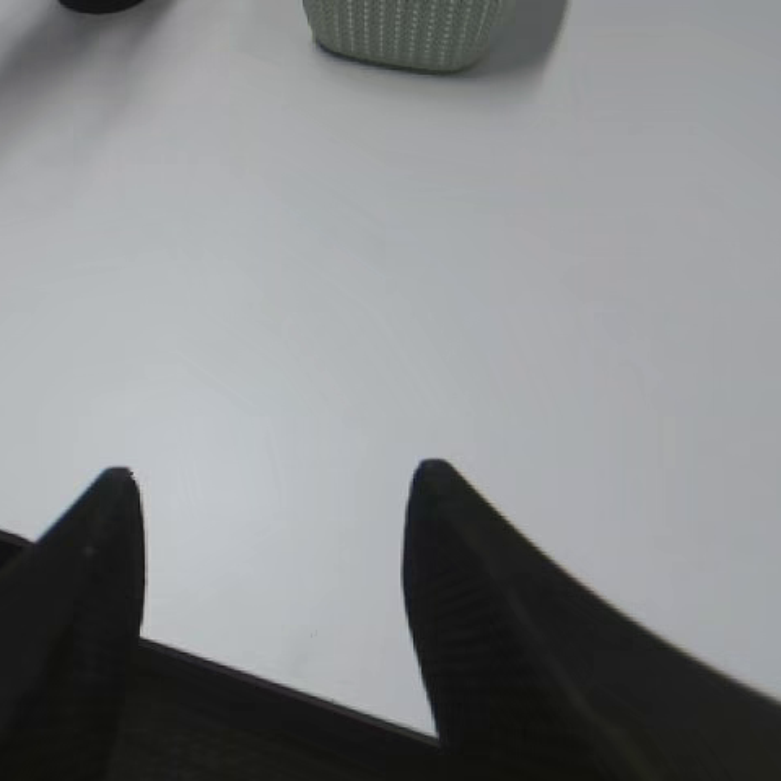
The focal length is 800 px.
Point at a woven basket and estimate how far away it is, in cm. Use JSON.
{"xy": [441, 36], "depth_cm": 49.3}
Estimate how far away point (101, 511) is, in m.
0.101
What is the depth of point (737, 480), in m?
0.358
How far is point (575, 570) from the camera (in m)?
0.338
